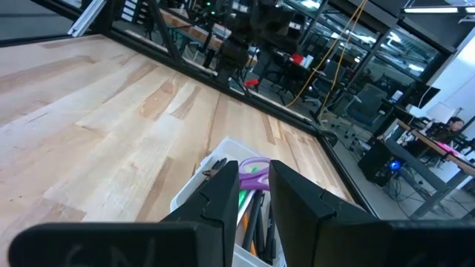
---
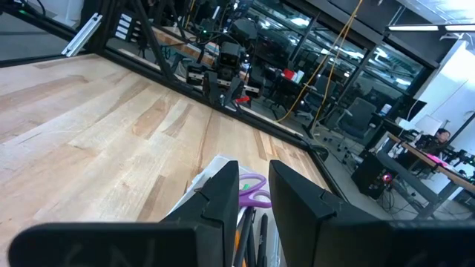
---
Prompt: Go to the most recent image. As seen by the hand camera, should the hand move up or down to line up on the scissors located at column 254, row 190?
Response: down

